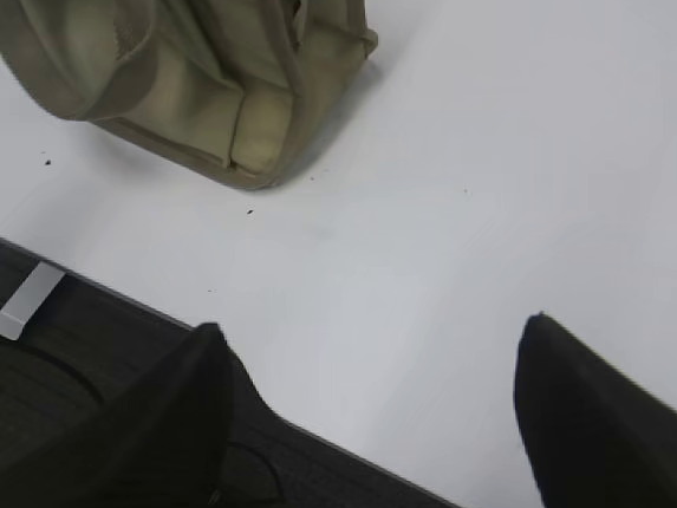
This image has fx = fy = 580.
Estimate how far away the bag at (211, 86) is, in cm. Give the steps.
Actual size ≈ 19.2 cm
Endpoints: (24, 86), (345, 86)
Size in pixels = 345 − 24 = 321 px
Distance = focal length × actual size ÷ size in pixels = 580 × 19.2 ÷ 321 = 34.7 cm
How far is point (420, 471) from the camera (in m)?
0.30
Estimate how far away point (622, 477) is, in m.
0.07
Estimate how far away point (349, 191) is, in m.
0.38
